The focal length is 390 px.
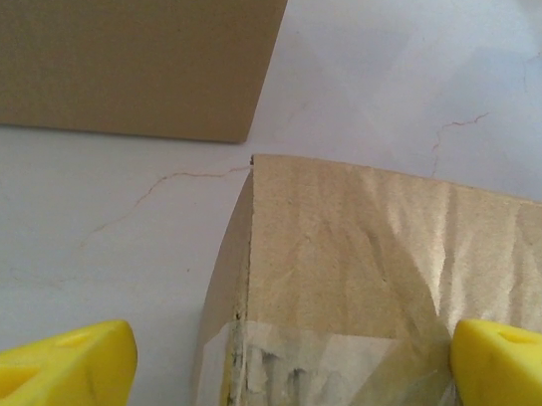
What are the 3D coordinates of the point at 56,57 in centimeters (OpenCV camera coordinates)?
(-10.7, -7.3, 19.6)

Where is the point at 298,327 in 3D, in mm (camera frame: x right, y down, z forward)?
(6, 26, 83)

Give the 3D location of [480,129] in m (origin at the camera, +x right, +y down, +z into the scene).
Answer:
(0.191, -0.067, 0.345)

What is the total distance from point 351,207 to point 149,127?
7.34 inches

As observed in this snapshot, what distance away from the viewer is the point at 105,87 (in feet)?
0.711

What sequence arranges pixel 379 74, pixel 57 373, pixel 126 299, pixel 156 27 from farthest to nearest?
pixel 379 74, pixel 126 299, pixel 156 27, pixel 57 373

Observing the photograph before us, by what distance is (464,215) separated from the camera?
10.5cm

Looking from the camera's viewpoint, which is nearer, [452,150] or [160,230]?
[160,230]

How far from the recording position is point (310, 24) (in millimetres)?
353

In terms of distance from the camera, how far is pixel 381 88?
0.338 meters

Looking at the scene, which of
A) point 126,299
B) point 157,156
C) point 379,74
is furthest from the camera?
point 379,74

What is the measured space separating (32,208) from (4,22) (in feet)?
0.326

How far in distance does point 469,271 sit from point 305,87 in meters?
0.249

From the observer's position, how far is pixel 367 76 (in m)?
0.341

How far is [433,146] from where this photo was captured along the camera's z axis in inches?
12.69

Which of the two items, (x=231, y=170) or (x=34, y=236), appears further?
(x=231, y=170)

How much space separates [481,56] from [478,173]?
157 millimetres

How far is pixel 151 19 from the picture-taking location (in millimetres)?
181

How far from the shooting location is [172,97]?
0.228 m

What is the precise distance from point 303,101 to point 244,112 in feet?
0.260

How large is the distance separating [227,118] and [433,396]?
202mm

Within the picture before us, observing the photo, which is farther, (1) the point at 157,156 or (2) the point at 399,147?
(2) the point at 399,147

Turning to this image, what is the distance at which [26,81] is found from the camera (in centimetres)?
20.9
